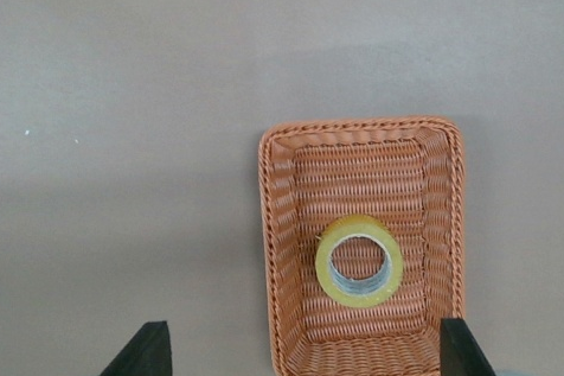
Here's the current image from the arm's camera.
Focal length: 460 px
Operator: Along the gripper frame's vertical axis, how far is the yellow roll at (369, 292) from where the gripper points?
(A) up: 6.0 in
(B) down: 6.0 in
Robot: B
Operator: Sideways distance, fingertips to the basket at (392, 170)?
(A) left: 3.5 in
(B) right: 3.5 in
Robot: B
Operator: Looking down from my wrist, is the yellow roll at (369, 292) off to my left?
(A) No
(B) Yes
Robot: A
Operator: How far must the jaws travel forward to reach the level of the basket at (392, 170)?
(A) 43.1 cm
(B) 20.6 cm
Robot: A
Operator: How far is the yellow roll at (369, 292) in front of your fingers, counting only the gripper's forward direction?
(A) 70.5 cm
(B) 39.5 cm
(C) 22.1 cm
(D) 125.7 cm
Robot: B
